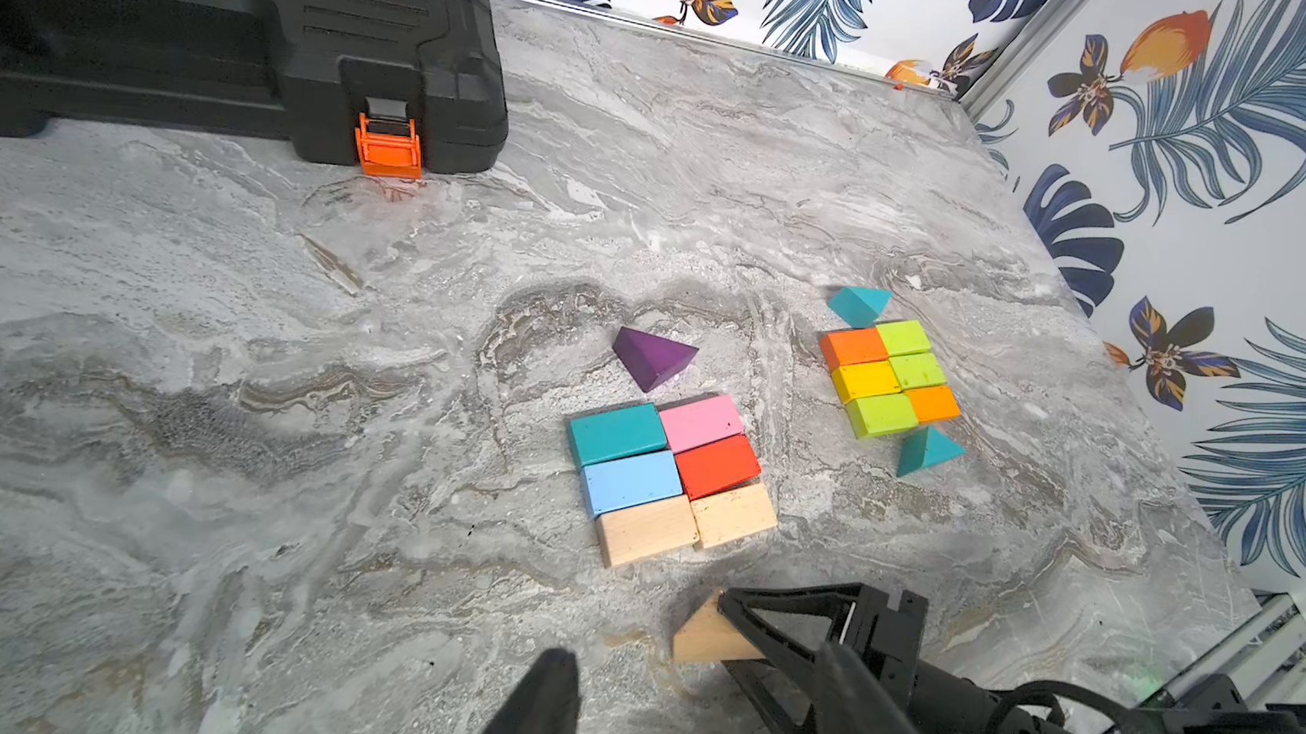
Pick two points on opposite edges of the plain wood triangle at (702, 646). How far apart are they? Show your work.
Actual size ≈ 4.0 cm
Edge pixels: (677, 663), (734, 627)
Apparent size = √((734 − 677)² + (663 − 627)²) = 67 px
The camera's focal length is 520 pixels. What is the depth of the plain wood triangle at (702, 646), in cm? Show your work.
Distance from the camera = focal length × actual size / apparent size = 520 × 4.0 / 67 = 31.0 cm
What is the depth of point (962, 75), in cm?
80.3
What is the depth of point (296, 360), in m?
0.296
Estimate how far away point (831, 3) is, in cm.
63.9
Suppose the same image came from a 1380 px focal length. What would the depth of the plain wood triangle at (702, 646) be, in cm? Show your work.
Distance from the camera = focal length × actual size / apparent size = 1380 × 4.0 / 67 = 82.4 cm
